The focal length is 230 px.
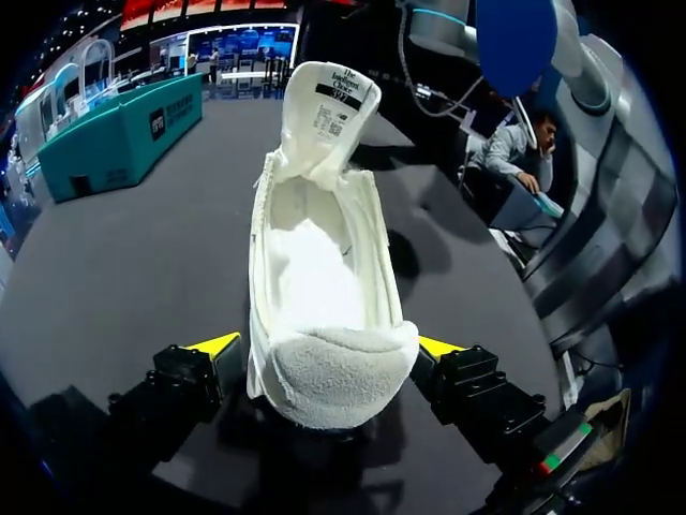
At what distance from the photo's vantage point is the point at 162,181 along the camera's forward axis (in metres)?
0.266

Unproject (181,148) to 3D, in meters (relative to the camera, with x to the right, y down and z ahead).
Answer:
(-0.309, -0.218, 0.341)

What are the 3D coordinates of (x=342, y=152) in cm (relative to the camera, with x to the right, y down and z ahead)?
(0.5, -7.8, 15.9)

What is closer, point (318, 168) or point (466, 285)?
point (318, 168)

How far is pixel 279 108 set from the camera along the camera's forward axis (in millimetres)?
584

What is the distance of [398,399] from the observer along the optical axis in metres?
0.152

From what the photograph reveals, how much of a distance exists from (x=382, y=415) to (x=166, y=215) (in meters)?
0.316

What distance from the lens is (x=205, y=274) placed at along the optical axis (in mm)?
190

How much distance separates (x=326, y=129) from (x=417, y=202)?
23.7cm

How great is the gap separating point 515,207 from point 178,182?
1.279m

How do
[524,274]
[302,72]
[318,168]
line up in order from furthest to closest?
[524,274]
[318,168]
[302,72]

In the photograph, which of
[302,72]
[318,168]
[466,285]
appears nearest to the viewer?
[302,72]

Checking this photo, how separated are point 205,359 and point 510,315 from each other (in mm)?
328

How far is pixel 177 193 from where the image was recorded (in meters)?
0.254

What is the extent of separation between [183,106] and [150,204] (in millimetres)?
297

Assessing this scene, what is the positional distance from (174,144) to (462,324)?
1.931 ft

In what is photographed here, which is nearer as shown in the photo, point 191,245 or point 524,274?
point 191,245

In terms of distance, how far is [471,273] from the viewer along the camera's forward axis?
264 millimetres

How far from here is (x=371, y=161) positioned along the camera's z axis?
41.1 cm

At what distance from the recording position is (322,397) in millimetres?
69

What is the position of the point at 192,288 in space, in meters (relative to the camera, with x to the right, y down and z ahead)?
(-0.132, 0.029, 0.178)

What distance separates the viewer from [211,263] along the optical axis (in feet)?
0.654
